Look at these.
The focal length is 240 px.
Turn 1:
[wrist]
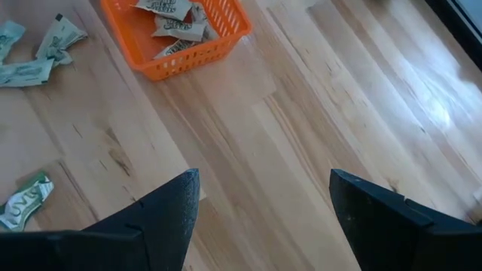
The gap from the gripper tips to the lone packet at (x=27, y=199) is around twenty-two centimetres.
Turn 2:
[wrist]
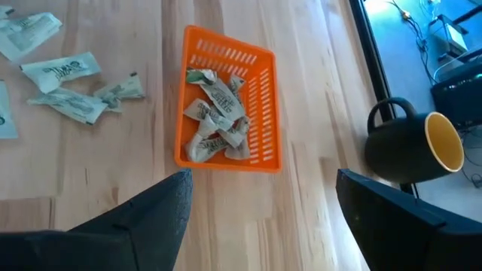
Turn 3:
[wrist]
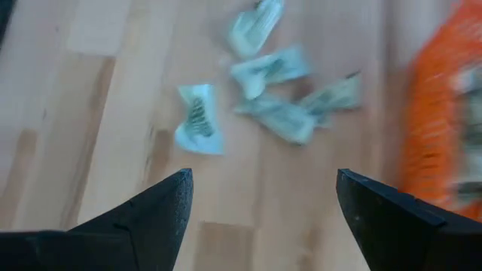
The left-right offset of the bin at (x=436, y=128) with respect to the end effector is eleven centimetres to the right.
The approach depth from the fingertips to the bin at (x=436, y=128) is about five centimetres.
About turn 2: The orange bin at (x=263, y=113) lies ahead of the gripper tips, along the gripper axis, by nineteen centimetres.
